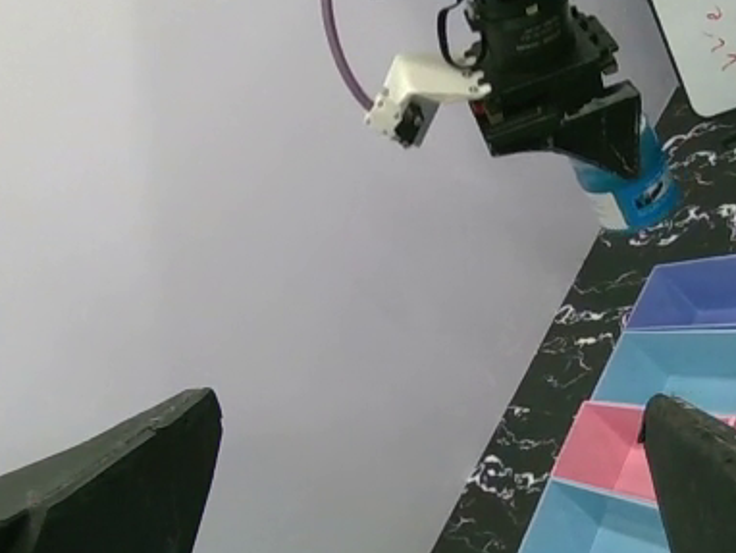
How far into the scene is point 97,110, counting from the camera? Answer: 27.6 in
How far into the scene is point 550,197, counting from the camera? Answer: 36.1 in
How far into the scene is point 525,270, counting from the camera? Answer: 35.2 in
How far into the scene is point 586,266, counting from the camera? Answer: 36.2 in
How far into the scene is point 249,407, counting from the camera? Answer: 29.5 in
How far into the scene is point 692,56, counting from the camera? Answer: 32.9 in
